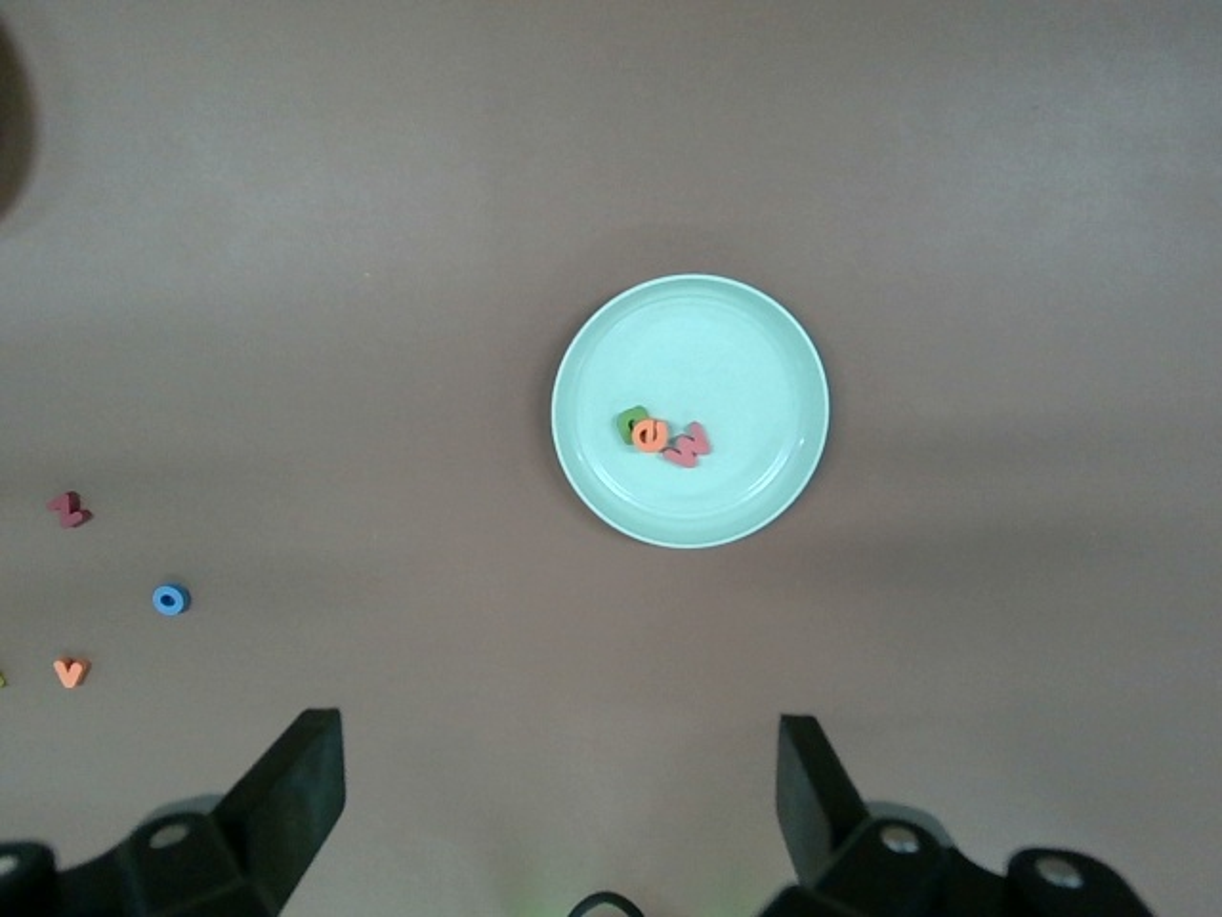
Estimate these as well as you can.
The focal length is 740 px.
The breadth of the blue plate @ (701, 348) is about 19.7 centimeters.
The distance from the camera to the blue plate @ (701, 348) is 53.5 centimeters.
